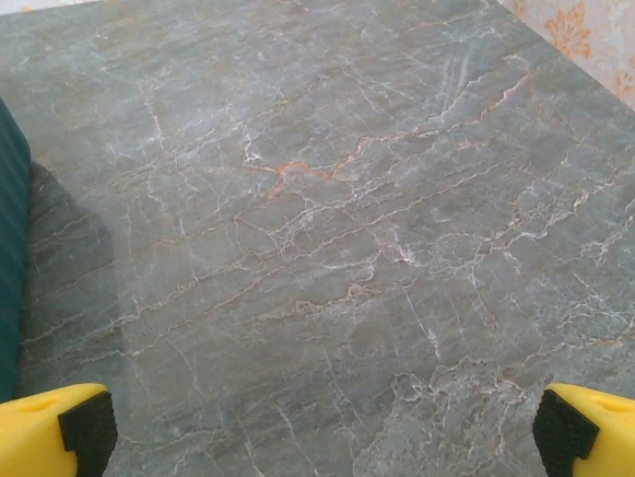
Pixel 412,240: more than 5.3 inches from the lens or not?
yep
Pixel 411,322: more than 2.7 inches from the lens or not?
yep
Pixel 277,327: more than 13 inches from the lens or not?
nope
Pixel 481,256: more than 15 inches from the lens or not?
nope
